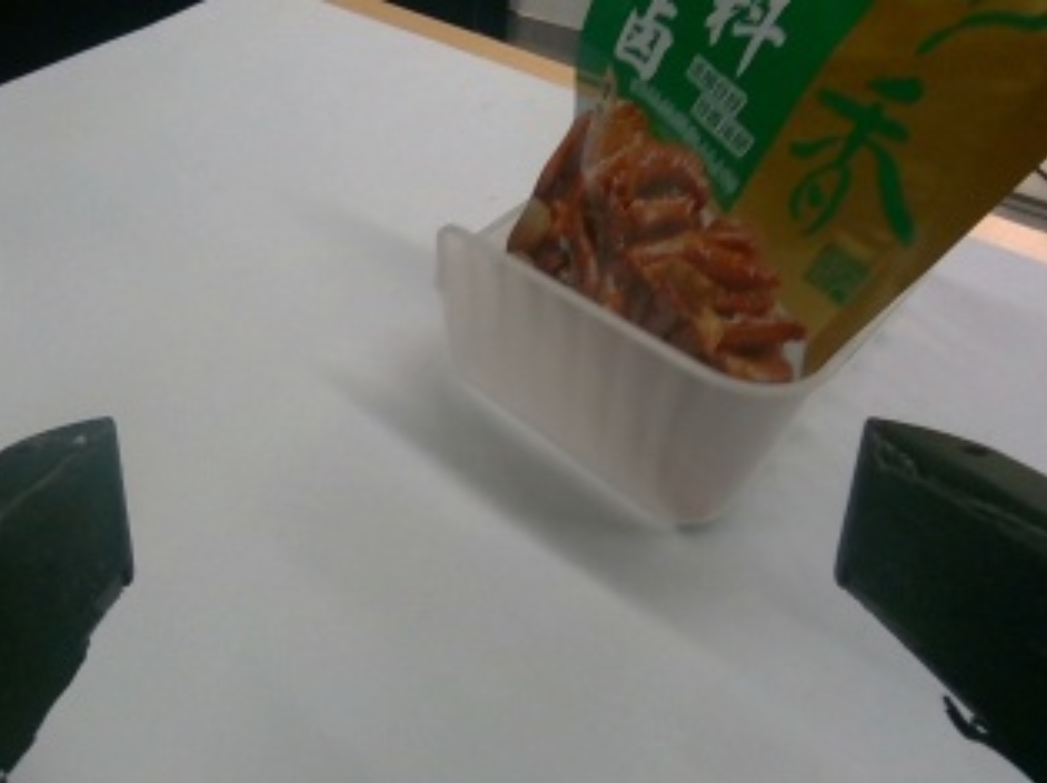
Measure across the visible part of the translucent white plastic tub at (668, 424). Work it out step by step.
True size ≈ 12.5 cm
Edge pixels: (443, 305), (773, 440)
Size in pixels = √((773 − 443)² + (440 − 305)²) = 357 px
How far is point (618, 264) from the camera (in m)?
0.273
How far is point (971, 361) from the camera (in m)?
0.315
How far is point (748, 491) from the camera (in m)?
0.277
